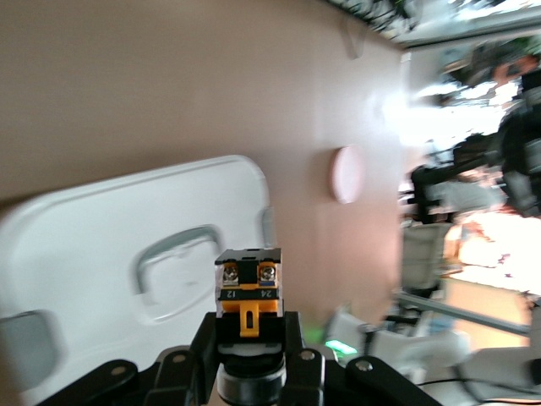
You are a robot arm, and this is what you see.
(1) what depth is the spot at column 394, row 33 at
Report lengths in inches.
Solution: About 49in.
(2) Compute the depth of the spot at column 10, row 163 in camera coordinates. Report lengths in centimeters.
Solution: I'd say 37cm.
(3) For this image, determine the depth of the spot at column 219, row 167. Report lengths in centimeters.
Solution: Close to 44cm.
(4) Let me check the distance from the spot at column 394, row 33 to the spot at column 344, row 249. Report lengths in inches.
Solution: Around 33in.
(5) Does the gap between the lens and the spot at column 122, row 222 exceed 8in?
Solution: yep
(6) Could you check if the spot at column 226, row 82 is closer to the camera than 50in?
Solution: yep
